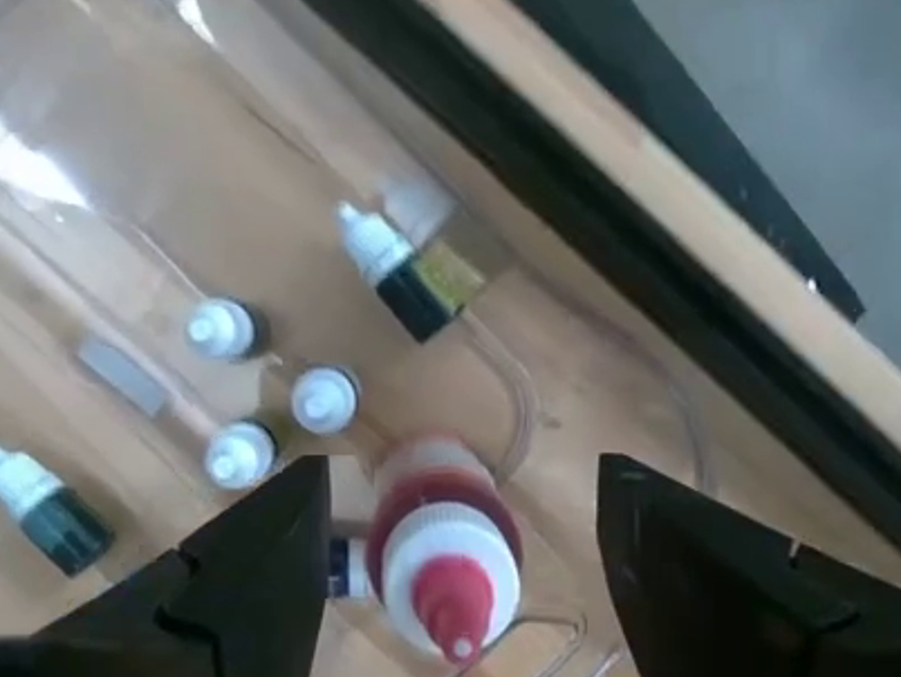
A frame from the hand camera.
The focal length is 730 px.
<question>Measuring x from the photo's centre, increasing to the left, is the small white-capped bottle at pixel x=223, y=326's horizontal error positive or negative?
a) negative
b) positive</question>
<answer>b</answer>
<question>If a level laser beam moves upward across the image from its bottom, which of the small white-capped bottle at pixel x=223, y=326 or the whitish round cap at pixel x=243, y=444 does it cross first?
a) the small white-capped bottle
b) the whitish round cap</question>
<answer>b</answer>
